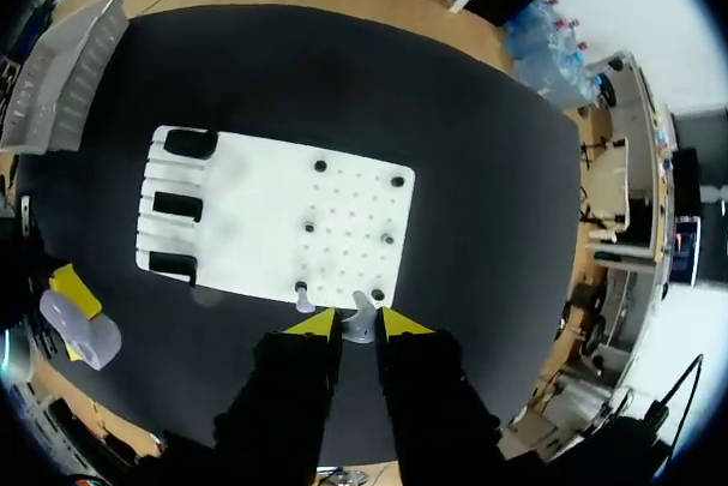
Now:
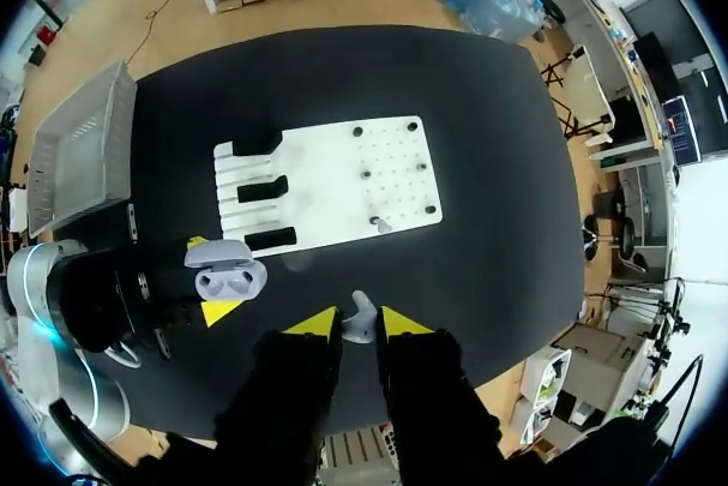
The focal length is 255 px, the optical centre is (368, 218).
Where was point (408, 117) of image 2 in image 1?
[397, 166]
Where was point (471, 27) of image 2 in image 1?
[522, 77]
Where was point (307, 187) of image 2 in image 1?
[236, 216]
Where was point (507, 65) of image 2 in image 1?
[549, 138]
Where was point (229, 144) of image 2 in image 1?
[168, 131]
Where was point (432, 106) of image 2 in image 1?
[435, 160]
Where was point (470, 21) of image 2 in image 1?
[523, 71]
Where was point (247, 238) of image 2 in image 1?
[152, 254]
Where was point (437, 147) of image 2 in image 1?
[419, 216]
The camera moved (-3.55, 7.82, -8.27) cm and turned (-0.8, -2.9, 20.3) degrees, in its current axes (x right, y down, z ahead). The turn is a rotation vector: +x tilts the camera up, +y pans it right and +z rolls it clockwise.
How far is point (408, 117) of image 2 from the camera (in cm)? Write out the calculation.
Match in image 1: (397, 166)
Lens distortion: too large to triangulate
Depth by eye ≈ 34.4 cm
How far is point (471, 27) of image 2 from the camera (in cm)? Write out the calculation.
Match in image 1: (522, 77)
Lens distortion: too large to triangulate
Depth by eye ≈ 122.0 cm
